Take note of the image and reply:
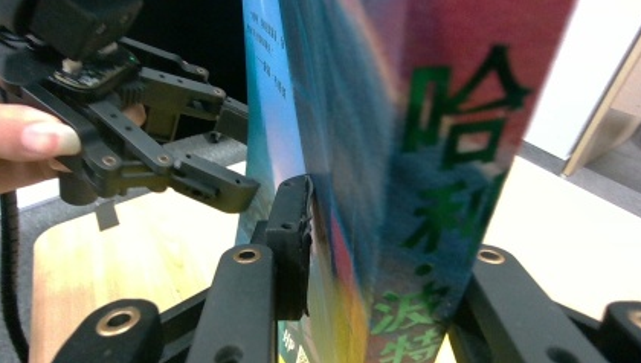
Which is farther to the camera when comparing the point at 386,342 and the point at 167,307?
the point at 167,307

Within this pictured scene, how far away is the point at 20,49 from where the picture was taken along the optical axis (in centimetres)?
15.3

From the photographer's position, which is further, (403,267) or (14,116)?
(14,116)

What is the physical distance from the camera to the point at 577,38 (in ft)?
3.93

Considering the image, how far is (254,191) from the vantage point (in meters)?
0.17

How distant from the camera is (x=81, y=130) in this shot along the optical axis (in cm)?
14.4

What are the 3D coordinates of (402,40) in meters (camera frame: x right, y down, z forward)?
(0.008, -0.014, 0.032)

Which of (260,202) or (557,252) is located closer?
(260,202)

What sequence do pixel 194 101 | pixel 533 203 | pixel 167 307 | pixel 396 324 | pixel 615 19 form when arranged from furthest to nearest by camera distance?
1. pixel 615 19
2. pixel 533 203
3. pixel 167 307
4. pixel 194 101
5. pixel 396 324

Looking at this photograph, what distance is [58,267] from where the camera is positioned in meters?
0.34

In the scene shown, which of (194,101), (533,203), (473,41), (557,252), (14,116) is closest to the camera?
(473,41)

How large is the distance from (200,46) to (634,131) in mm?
2058

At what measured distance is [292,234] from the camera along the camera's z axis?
72 mm

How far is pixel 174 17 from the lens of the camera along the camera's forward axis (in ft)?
3.71

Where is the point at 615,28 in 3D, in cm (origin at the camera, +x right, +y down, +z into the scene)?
(99.2, -51.6, 110.6)

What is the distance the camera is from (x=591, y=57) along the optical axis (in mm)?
1184

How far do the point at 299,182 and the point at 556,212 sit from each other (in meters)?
0.42

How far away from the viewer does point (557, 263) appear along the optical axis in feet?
1.10

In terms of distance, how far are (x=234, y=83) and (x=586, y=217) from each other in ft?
4.34

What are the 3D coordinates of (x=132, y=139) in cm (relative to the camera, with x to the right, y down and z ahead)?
(-8.9, -2.0, 15.5)

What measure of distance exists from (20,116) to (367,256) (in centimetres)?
16.2

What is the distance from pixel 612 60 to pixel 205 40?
4.771 feet

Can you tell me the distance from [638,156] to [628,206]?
44.5 centimetres
